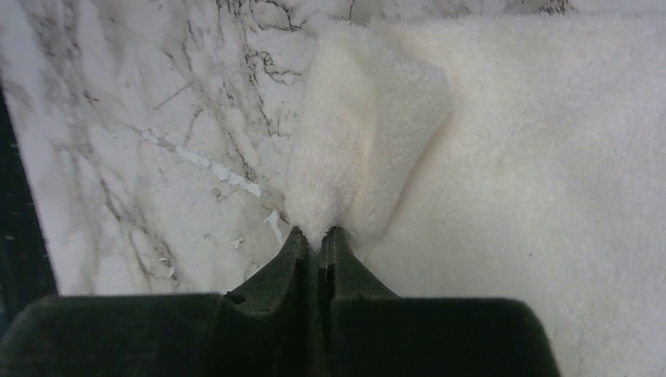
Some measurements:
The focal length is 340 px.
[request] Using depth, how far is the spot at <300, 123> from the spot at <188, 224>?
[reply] Around 10.2cm, point to point.
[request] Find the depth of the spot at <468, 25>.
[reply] 13.9cm.
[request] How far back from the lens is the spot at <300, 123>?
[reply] The camera is 14.6cm from the spot at <300, 123>.
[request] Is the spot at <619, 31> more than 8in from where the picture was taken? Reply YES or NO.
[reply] NO
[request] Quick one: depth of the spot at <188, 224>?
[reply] It's about 20.0cm away.
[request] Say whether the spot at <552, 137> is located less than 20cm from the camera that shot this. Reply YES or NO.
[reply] YES
